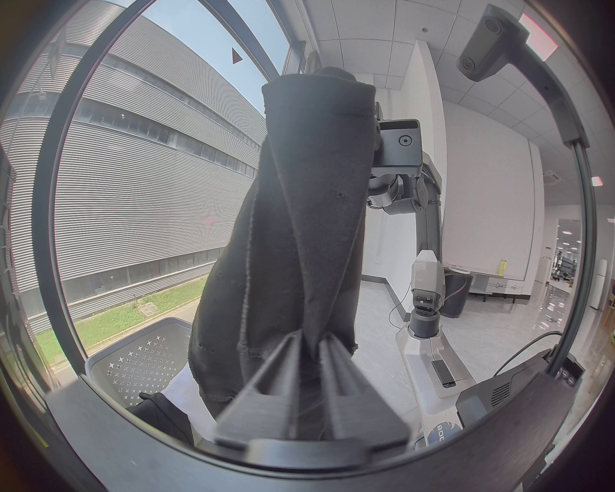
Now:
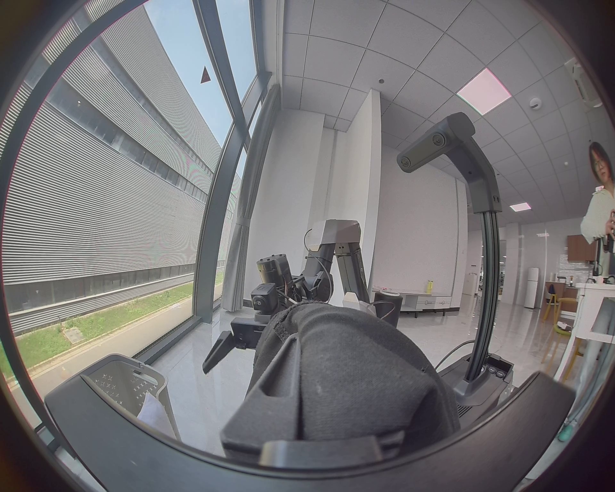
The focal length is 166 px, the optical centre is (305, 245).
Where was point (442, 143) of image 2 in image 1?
moved
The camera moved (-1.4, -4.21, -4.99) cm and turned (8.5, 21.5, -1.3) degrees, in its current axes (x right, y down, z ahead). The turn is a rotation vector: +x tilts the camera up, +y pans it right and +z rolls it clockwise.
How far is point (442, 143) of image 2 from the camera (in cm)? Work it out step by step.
In image 1: it moved, so can't triangulate
Depth by eye ≈ 13.3 cm
